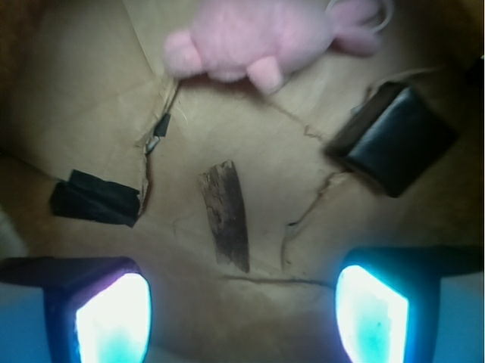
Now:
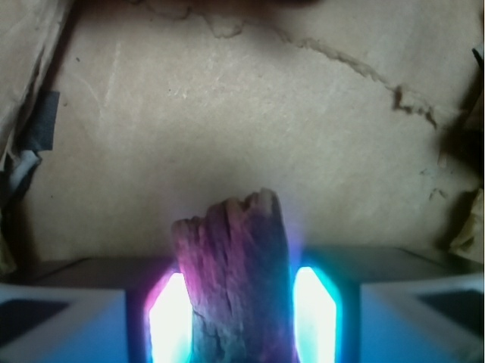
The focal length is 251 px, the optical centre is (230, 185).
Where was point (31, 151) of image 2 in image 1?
[157, 136]
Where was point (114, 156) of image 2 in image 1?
[190, 142]
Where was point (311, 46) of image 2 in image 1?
[273, 106]
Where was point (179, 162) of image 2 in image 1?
[215, 147]
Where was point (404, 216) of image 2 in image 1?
[304, 179]
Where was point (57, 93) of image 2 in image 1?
[170, 114]
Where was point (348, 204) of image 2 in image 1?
[281, 171]
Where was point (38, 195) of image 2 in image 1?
[156, 154]
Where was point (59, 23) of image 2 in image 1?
[174, 88]
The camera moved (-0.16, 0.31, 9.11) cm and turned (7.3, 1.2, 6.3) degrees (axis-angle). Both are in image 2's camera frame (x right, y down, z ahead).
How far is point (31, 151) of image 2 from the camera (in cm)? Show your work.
Match in image 1: (157, 136)
Lens distortion: too large to triangulate
Depth by eye ≈ 5.5 cm
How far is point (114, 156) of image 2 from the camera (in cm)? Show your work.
Match in image 1: (190, 142)
Lens distortion: small
Without the rotation = (190, 142) rotated by (-7.3, -1.2, -6.3) degrees = (182, 179)
Shift in x = 182 - 114 = 68 px
Pixels from centre = 182 - 230 = -48 px
Depth = (focal length × move right - pixels from centre × move ahead) / shift = (251 × (-0.16) - (-48) × 9.11) / 68 = (-40.16 - (-437.28)) / 68 = 397.12 / 68 = 5.8 cm
